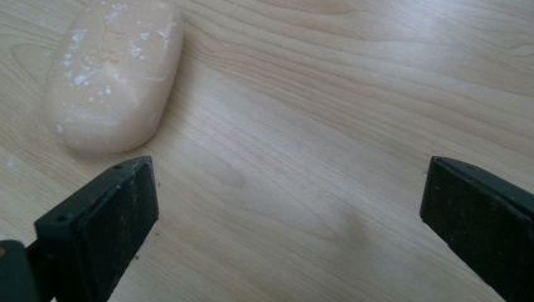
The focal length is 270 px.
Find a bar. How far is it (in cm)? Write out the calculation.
Location: (115, 71)
Edges: (56, 53), (170, 91)
Apparent size = √((170 - 56)² + (91 - 53)²) = 120 px
True size ≈ 5.4 cm
Depth = focal length × true size / apparent size = 270 × 5.4 / 120 = 12.2 cm
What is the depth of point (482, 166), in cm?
13.3
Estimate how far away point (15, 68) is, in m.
0.150
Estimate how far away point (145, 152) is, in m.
0.133
